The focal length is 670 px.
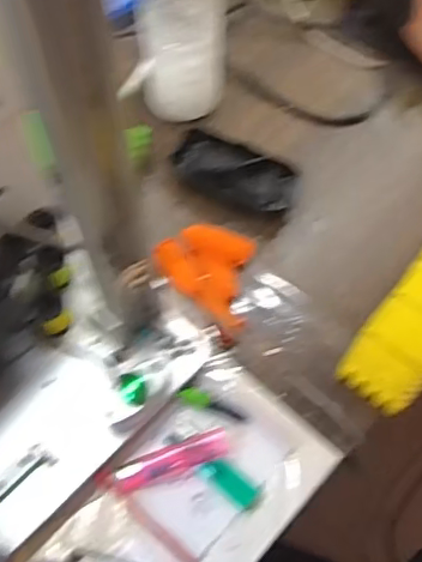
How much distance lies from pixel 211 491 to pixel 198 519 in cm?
2.1

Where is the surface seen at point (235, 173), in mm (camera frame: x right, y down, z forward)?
(22, -93, 585)

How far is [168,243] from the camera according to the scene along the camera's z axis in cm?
55.5

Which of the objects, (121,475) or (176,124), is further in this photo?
(176,124)

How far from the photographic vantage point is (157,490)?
0.48 metres

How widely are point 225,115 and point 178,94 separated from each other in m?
0.05

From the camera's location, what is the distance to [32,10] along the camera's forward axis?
0.24 meters

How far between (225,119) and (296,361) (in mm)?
244

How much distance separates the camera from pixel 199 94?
61.5 centimetres

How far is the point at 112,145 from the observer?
0.32 m

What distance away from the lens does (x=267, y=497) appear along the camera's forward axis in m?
0.48

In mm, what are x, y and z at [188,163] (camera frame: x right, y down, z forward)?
(-19, -101, 587)

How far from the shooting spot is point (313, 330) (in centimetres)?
53.9

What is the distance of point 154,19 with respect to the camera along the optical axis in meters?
0.57

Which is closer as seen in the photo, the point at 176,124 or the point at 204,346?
the point at 204,346

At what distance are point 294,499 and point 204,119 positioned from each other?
0.35 metres

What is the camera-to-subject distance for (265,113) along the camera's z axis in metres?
0.63

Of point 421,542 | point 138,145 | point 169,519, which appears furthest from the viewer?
point 421,542

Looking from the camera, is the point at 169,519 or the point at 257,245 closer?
the point at 169,519

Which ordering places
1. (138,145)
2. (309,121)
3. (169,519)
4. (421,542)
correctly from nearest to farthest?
1. (169,519)
2. (138,145)
3. (309,121)
4. (421,542)

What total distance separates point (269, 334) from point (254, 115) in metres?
0.22

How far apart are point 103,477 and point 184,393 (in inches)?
3.27

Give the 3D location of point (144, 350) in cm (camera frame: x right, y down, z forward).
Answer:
(-5.0, 5.3, 51.5)
